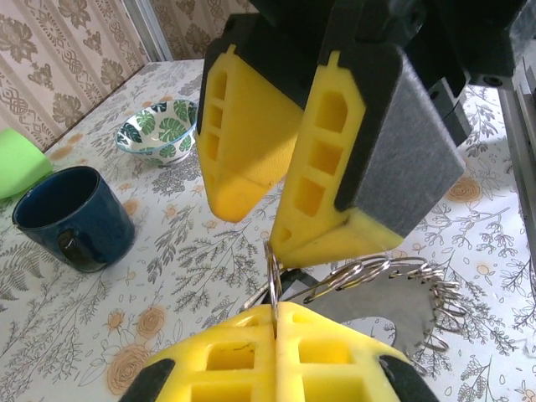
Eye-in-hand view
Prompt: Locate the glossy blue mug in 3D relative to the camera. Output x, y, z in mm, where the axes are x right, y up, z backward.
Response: (-190, -22, -299)

